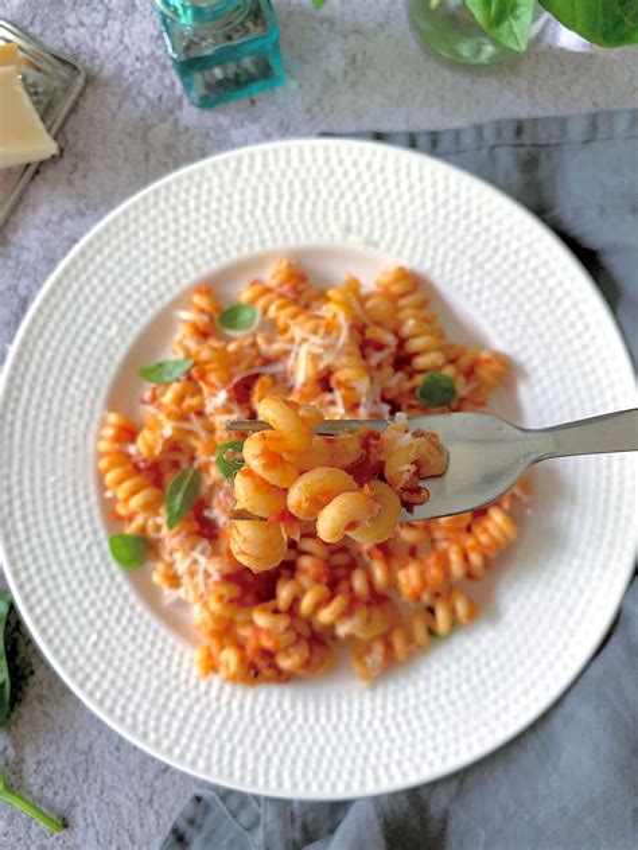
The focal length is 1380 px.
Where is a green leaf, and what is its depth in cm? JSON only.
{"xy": [182, 495], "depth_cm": 58.8}
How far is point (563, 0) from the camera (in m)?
0.505
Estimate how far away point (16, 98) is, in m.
0.619
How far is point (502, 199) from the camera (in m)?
0.587
